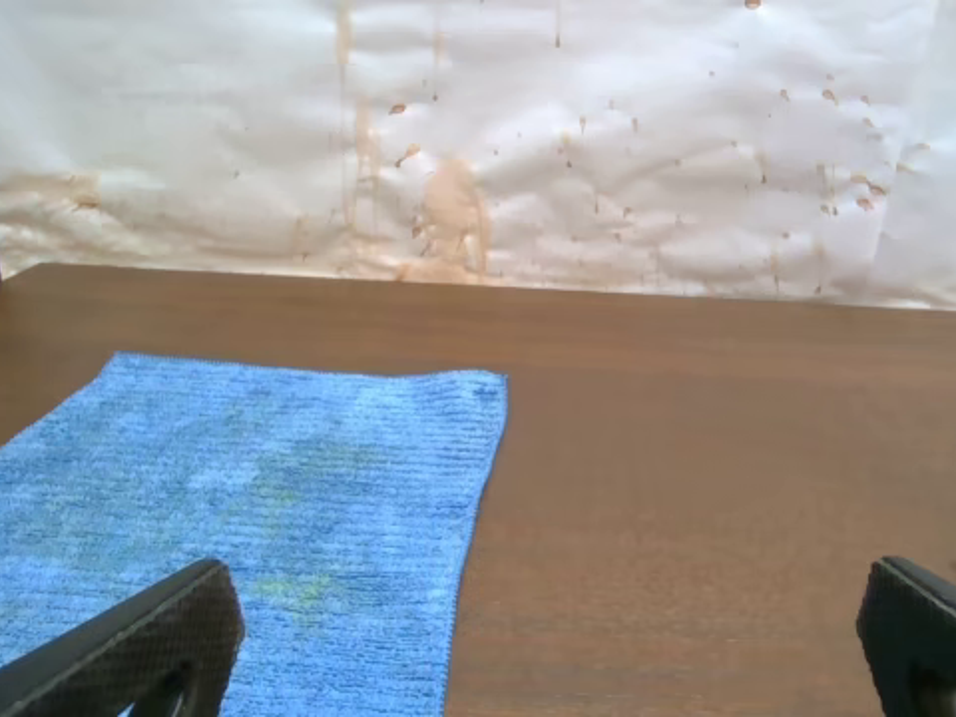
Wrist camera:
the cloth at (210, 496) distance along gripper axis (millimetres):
197
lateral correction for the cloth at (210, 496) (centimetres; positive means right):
-19
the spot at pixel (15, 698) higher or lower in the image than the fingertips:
lower
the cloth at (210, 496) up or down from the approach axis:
down
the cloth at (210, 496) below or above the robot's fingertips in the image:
above
